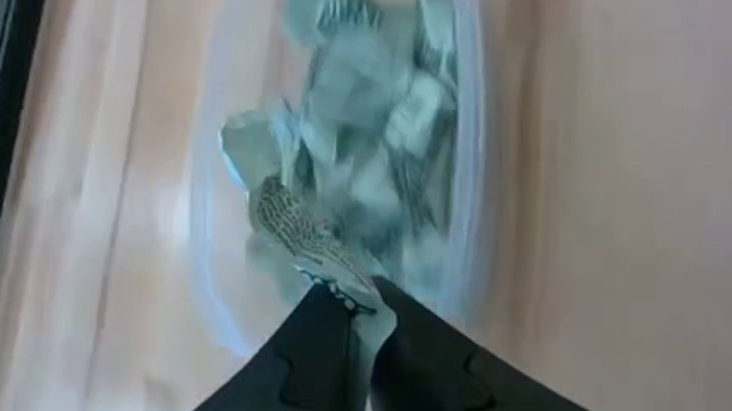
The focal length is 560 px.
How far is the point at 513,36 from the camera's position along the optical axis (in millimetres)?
188

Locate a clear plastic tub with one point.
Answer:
(211,216)

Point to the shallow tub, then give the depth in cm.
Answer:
(211, 257), 24.3 cm

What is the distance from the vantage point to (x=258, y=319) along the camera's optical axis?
22.2cm

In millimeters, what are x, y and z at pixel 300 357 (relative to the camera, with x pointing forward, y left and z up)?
(71, 9, -19)

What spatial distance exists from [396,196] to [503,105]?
5.2 centimetres

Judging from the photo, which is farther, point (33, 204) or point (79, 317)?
point (33, 204)

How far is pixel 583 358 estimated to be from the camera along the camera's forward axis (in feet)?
0.53

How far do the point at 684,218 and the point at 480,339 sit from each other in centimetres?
6.5

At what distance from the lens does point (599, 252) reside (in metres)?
0.16

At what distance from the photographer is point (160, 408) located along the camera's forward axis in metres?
0.24

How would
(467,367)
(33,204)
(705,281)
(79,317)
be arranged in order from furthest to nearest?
(33,204)
(79,317)
(705,281)
(467,367)

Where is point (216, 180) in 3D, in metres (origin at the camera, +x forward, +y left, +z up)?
(0.250, 0.069, 0.011)

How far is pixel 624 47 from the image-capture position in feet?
0.56

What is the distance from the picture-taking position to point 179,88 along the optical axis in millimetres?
276

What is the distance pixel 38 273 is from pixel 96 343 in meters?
0.08

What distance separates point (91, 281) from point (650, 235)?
0.857 ft

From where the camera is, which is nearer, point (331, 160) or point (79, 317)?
point (331, 160)

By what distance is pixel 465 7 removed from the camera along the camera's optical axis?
0.15 m
